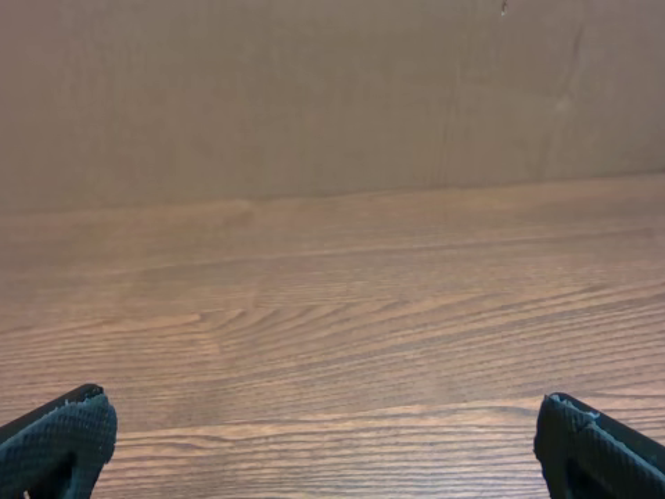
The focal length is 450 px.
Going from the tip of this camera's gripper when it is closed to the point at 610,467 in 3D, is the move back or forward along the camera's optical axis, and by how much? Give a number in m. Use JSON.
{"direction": "back", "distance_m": 0.022}

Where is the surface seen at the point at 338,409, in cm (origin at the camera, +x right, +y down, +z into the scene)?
(0.4, 10.8, 30.3)

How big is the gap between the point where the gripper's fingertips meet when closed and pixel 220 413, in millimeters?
232

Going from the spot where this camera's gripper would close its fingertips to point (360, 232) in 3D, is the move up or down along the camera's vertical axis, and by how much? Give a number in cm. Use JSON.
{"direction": "up", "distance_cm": 5.4}

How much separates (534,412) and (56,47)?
57.6 cm

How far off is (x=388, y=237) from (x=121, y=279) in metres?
0.285

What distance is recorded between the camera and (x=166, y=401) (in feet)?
1.023

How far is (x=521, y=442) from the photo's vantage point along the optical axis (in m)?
0.276

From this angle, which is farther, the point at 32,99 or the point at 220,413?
the point at 32,99

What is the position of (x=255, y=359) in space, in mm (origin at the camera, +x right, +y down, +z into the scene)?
(-59, 85, 345)

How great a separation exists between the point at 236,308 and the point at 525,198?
1.314ft

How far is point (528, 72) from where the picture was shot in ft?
1.808

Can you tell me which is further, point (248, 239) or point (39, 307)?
point (248, 239)

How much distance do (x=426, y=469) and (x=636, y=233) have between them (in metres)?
0.396

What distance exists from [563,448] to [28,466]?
0.093 meters

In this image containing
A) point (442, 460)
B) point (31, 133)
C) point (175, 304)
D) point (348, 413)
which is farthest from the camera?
point (31, 133)

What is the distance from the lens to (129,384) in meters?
0.326

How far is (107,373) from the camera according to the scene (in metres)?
0.336

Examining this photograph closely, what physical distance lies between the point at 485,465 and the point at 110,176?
1.756 feet

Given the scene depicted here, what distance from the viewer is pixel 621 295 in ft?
1.317

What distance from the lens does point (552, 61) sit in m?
0.546

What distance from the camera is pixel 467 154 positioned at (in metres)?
0.605

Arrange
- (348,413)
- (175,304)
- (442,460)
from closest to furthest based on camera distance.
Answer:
(442,460), (348,413), (175,304)

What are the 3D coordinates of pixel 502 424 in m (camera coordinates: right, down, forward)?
(0.109, 0.112, 0.289)

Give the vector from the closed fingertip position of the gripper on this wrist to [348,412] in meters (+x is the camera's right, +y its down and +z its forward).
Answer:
(0.013, 0.075, 0.205)

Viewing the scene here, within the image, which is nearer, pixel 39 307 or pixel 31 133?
pixel 39 307

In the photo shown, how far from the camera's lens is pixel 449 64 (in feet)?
1.757
